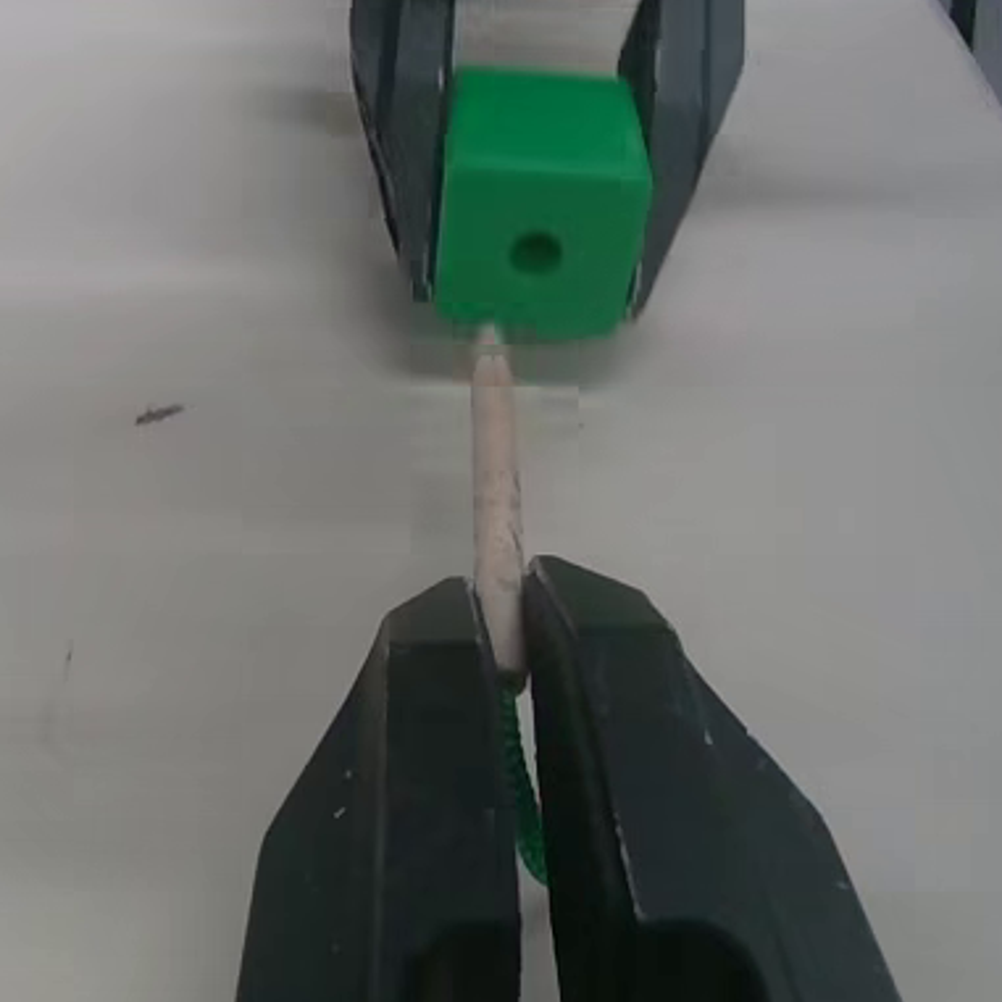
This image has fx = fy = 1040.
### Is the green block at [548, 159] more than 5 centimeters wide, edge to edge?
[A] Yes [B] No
B

